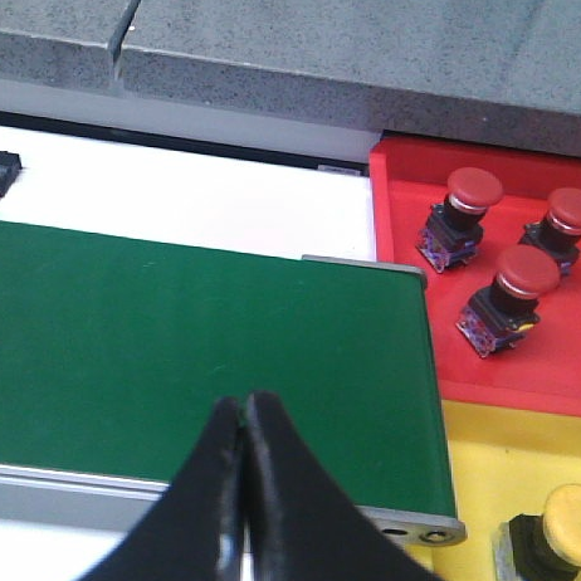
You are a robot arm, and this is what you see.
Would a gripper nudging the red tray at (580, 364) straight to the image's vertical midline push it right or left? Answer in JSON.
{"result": "left"}
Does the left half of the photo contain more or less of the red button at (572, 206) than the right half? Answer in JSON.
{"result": "less"}
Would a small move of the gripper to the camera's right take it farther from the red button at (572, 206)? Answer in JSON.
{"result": "no"}
